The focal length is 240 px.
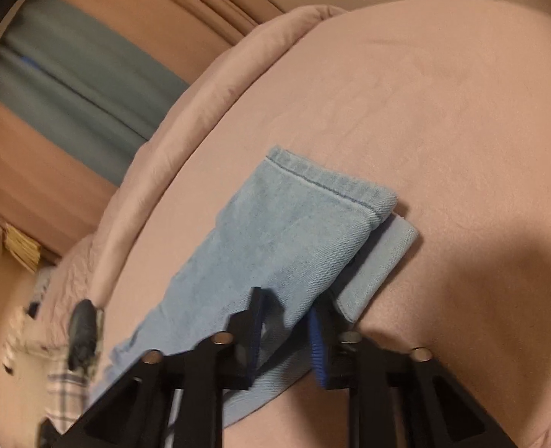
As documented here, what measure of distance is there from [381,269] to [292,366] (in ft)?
0.242

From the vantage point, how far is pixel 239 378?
0.219 ft

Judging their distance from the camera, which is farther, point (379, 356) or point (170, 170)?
point (170, 170)

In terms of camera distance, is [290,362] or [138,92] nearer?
[290,362]

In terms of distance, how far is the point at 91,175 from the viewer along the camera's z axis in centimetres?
107.4

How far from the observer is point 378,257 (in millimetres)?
108

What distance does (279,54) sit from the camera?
0.493 m

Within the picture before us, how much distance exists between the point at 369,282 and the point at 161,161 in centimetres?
59.0

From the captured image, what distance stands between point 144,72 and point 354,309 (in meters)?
1.454

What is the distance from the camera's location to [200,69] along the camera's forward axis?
3.459ft

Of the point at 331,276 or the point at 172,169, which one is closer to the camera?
the point at 331,276

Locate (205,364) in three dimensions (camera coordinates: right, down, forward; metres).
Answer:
(-0.024, 0.047, 0.066)

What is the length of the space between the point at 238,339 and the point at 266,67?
613 mm

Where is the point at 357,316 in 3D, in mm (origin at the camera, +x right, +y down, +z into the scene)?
(41, 46, 104)

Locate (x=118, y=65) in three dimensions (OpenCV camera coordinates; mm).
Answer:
(-889, -894, 861)

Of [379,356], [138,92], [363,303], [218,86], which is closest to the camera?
[379,356]

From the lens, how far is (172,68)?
1006 mm

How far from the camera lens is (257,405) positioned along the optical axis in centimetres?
11.7

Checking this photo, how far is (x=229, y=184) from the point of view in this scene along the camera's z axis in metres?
0.293

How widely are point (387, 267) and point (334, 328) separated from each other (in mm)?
41

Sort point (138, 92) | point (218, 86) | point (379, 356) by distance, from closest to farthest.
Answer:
point (379, 356)
point (218, 86)
point (138, 92)

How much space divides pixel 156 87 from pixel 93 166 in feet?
1.948

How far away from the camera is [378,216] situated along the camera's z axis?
108 mm
